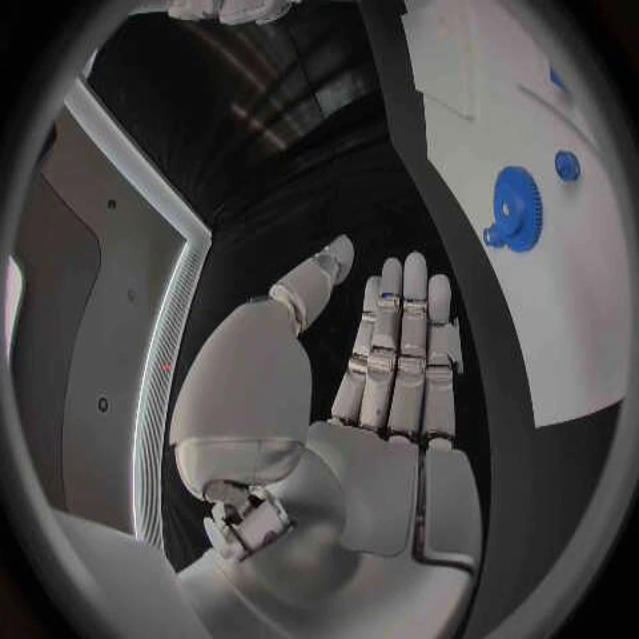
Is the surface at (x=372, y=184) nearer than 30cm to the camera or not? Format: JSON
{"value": false}
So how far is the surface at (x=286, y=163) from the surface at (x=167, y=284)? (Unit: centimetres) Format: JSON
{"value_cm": 113.4}
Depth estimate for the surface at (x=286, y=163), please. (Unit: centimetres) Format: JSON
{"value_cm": 101.2}
